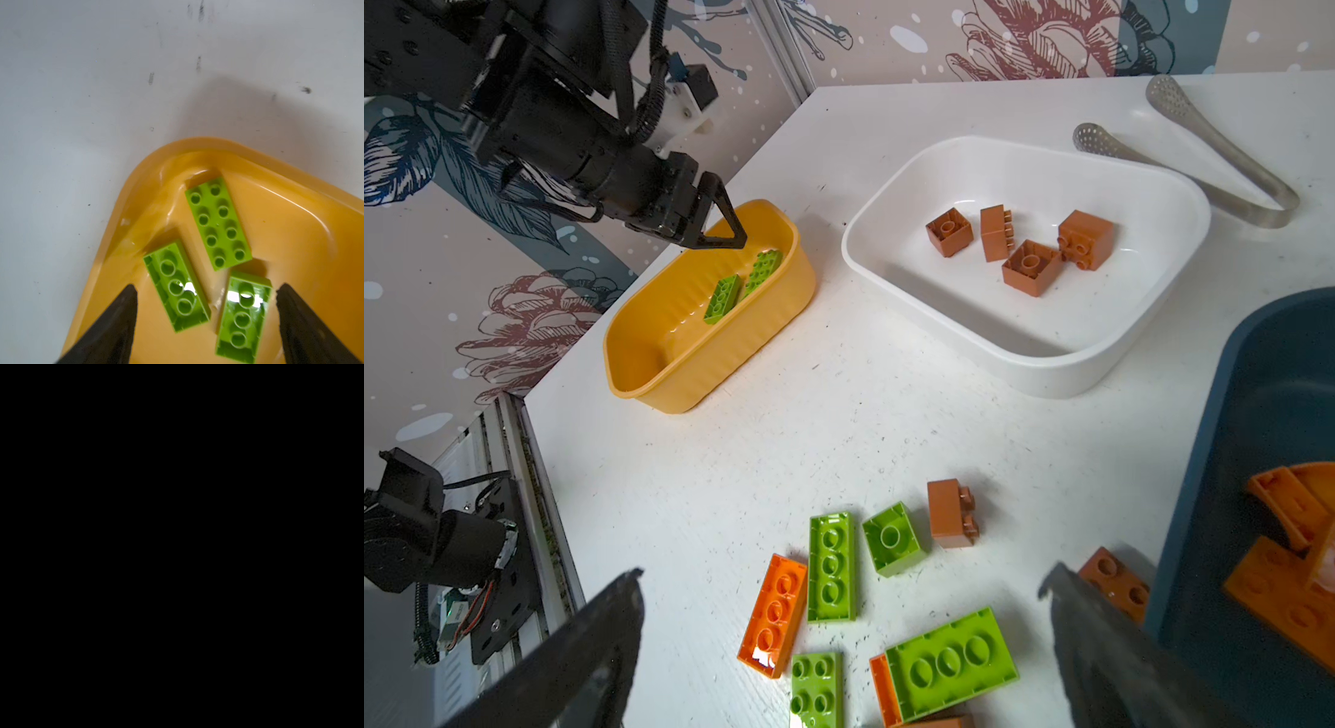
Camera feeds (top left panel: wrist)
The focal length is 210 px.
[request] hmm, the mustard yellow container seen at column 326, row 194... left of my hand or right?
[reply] Right, judging by the image.
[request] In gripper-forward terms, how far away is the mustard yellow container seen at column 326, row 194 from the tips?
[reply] 19 mm.
